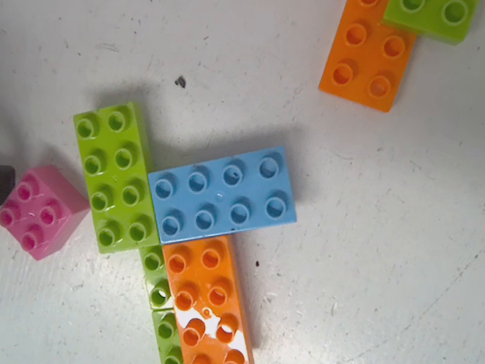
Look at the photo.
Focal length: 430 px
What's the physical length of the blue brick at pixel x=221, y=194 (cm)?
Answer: Probably 6.2 cm.
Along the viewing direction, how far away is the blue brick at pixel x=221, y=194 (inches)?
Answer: 7.5 in.
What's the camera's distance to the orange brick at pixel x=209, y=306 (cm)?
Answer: Estimated at 19.6 cm.
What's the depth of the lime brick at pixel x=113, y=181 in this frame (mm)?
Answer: About 203 mm from the camera.
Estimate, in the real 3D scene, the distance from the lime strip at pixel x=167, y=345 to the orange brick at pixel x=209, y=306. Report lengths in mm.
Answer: My estimate is 32 mm.
